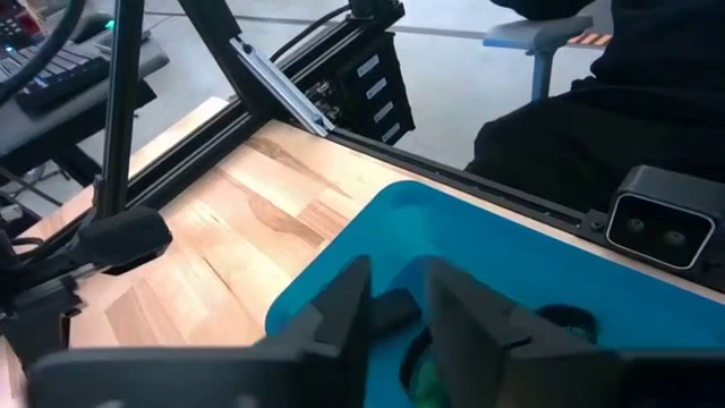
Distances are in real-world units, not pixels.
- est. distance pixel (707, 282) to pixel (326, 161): 310 millimetres
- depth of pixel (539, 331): 63 millimetres
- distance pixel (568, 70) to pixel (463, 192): 1619 millimetres
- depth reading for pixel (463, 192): 306 millimetres
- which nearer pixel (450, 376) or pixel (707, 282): pixel (450, 376)
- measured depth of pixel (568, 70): 1586 millimetres
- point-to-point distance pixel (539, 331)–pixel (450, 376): 31 millimetres
